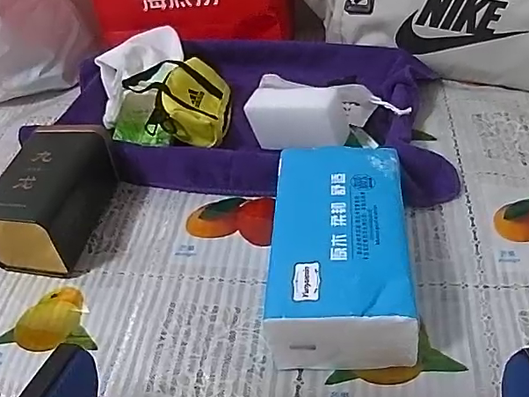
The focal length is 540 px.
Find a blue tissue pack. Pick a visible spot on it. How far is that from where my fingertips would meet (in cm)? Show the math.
Where the fingertips would meet: at (305, 351), depth ≈ 12.9 cm
Blue tissue pack: at (340, 293), depth ≈ 30.2 cm
Forward = object depth - fingertip depth = 30.2 - 12.9 = 17.3 cm
Right of the fingertips ≈ 2.1 cm
Down from the fingertips ≈ 1.5 cm
Distance = √(forward² + right² + down²) = √(17.3² + 2.1² + 1.5²) = 17.5 cm
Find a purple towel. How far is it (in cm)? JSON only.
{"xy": [237, 165], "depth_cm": 44.1}
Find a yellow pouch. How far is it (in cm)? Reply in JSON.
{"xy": [193, 98], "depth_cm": 50.8}
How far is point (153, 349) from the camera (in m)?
0.347
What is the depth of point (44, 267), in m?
0.395
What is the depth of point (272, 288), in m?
0.311
